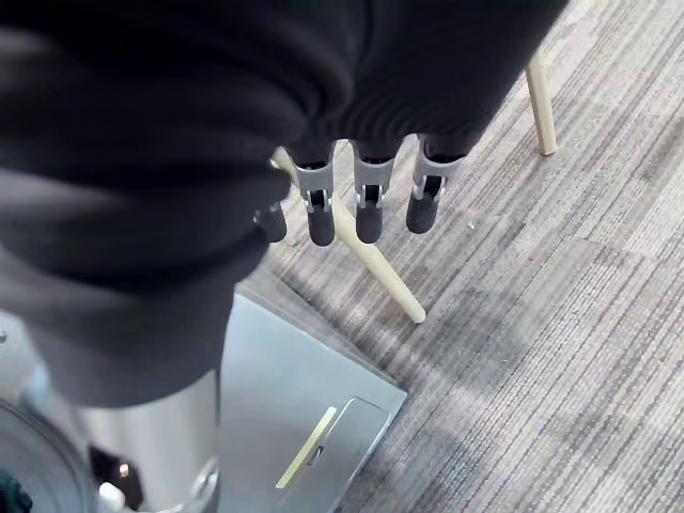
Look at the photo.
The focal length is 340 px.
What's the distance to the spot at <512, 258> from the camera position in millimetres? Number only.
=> 477
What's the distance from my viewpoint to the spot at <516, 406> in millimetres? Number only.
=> 388
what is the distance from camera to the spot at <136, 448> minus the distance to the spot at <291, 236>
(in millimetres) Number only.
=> -725
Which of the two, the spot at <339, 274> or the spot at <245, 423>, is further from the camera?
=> spot at <339, 274>
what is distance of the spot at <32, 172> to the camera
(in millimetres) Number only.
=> 47
